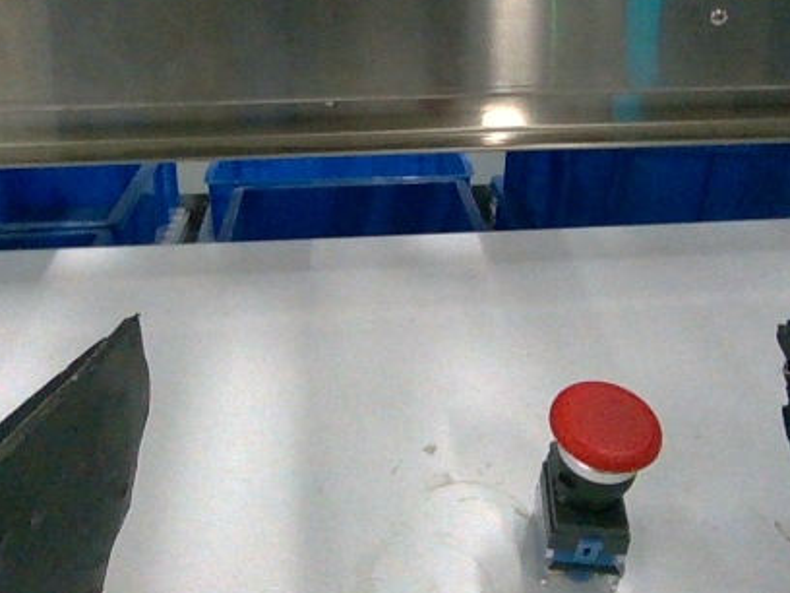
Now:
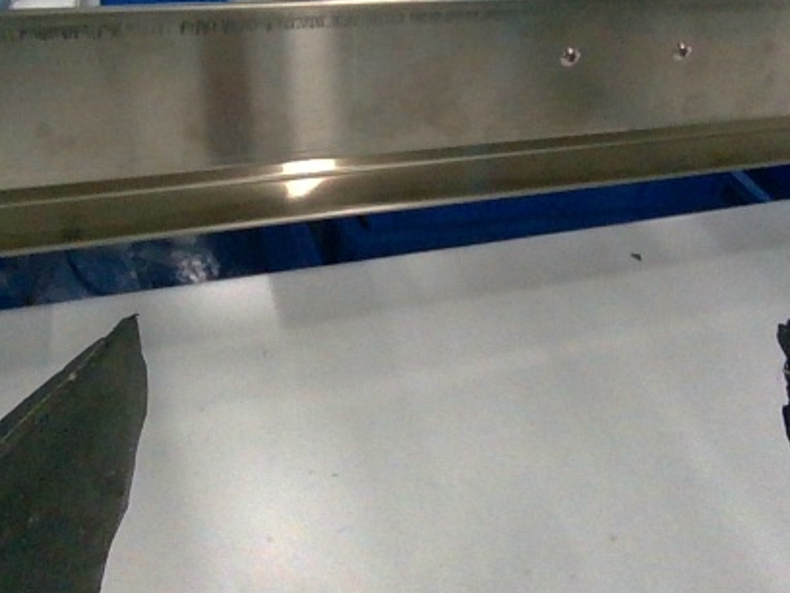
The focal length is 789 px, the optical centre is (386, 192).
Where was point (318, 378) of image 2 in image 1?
[516, 296]
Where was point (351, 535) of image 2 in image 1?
[541, 393]
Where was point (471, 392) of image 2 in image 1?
[650, 315]
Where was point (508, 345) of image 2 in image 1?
[685, 289]
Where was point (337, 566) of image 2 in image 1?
[529, 410]
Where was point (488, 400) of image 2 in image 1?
[666, 322]
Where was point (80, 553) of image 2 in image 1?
on the gripper
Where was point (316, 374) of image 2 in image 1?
[515, 293]
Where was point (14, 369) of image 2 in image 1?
[285, 272]
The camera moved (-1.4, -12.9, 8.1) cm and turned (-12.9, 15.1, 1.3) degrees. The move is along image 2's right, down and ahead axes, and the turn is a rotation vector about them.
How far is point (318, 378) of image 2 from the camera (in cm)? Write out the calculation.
In image 1: (516, 296)
Lens distortion: small
Corrected for the turn = (516, 296) rotated by (12.9, -15.1, -1.3) degrees = (306, 116)
Disparity in y = 116 − 378 = -262 px
Pixels from centre = 116 − 192 = -76 px
Depth = (focal length × move down − pixels from centre × move ahead) ÷ disparity = (789 × (-12.9) − (-76) × 8.1) ÷ (-262) = (-10178.1 − (-615.6)) ÷ (-262) = -9562.5 ÷ (-262) = 36.5 cm
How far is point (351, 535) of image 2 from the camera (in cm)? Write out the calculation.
In image 1: (541, 393)
Lens distortion: small
Corrected for the turn = (541, 393) rotated by (12.9, -15.1, -1.3) degrees = (331, 207)
Disparity in y = 207 − 535 = -328 px
Pixels from centre = 207 − 192 = 15 px
Depth = (focal length × move down − pixels from centre × move ahead) ÷ disparity = (789 × (-12.9) − 15 × 8.1) ÷ (-328) = (-10178.1 − 121.5) ÷ (-328) = -10299.6 ÷ (-328) = 31.4 cm
